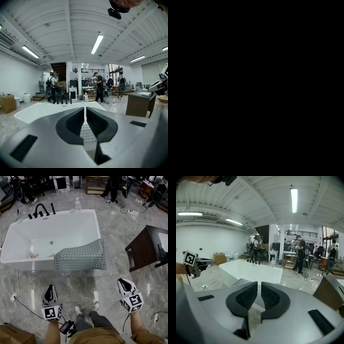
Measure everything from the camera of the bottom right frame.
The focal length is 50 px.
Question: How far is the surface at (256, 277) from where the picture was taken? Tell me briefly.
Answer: Somewhere near 129 centimeters.

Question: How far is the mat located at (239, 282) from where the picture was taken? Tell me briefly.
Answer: Somewhere near 61 centimeters.

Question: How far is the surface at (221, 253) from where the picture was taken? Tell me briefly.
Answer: Somewhere near 271 centimeters.

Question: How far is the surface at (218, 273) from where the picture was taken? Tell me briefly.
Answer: Somewhere near 161 centimeters.

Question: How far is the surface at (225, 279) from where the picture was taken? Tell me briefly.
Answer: Somewhere near 100 centimeters.

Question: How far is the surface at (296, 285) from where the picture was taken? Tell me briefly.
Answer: Somewhere near 115 centimeters.

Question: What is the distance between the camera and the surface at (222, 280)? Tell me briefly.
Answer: 130 centimeters or so.

